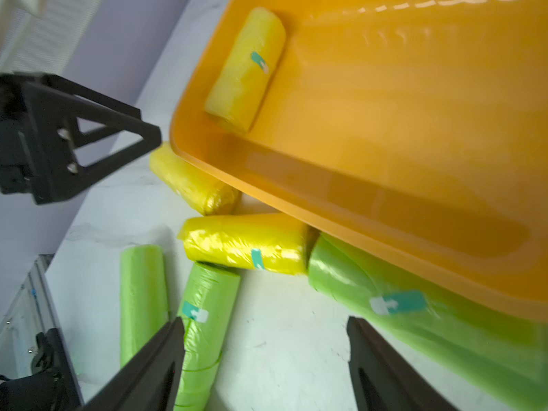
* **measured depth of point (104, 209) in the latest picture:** 42 cm
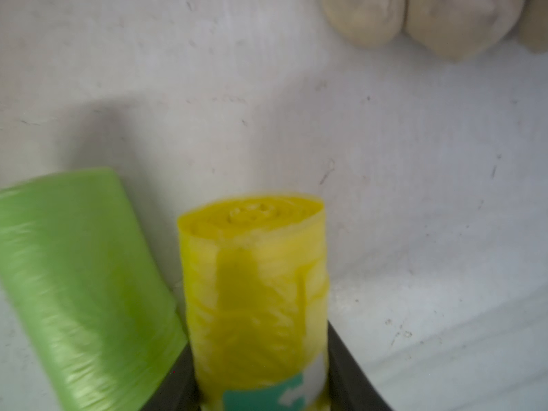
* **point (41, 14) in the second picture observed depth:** 10 cm
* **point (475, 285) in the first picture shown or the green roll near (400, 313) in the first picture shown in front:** point (475, 285) in the first picture shown
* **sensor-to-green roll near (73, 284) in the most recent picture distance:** 8 cm
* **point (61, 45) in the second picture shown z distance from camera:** 10 cm
